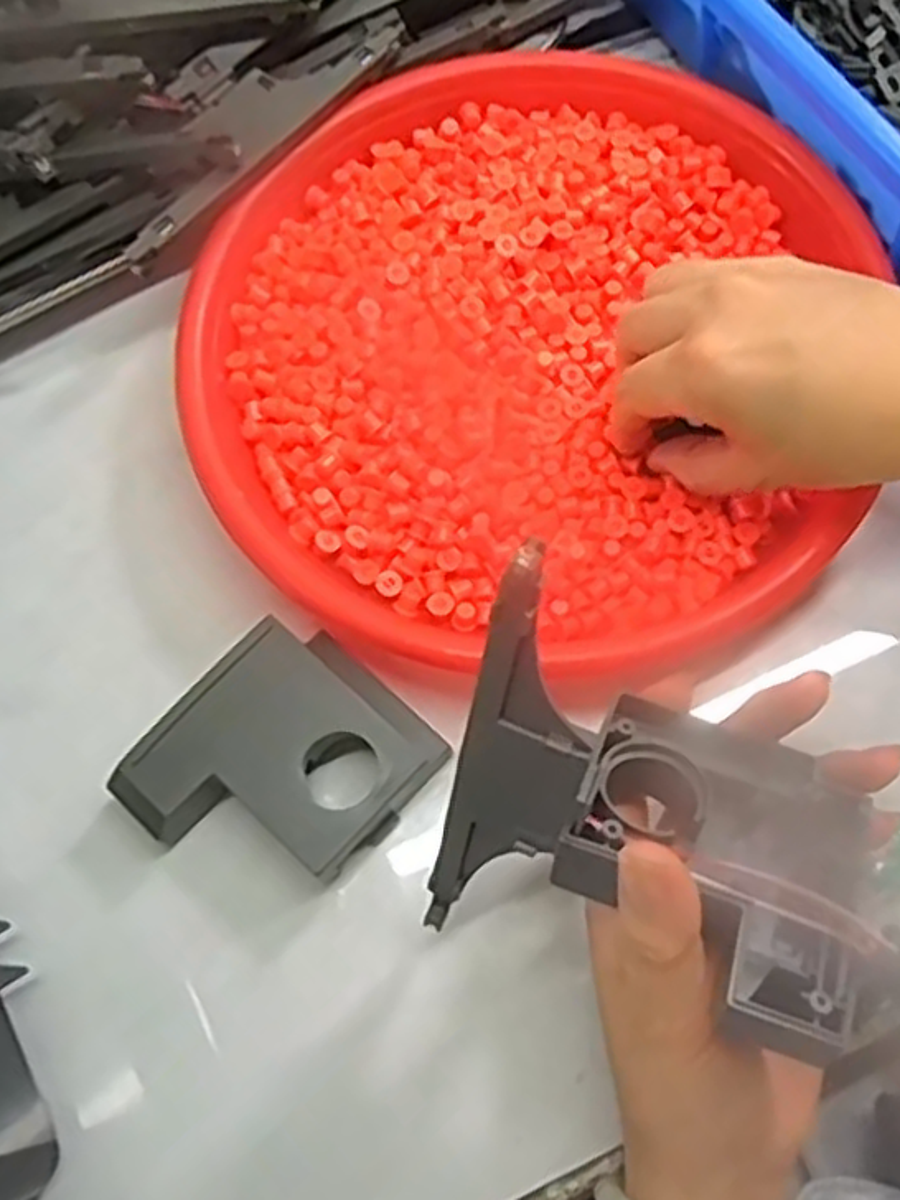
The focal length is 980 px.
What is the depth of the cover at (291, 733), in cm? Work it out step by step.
Edges: (166, 845), (354, 658)
Actual size ≈ 8.5 cm
Size in pixels = √((354 − 166)² + (845 − 658)²) = 265 px
Depth = focal length × actual size ÷ size in pixels = 980 × 8.5 ÷ 265 = 31.4 cm
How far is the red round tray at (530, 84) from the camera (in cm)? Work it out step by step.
Edges: (190, 274), (892, 274)
Actual size ≈ 25.9 cm
Size in pixels = 892 − 190 = 702 px
Depth = focal length × actual size ÷ size in pixels = 980 × 25.9 ÷ 702 = 36.2 cm
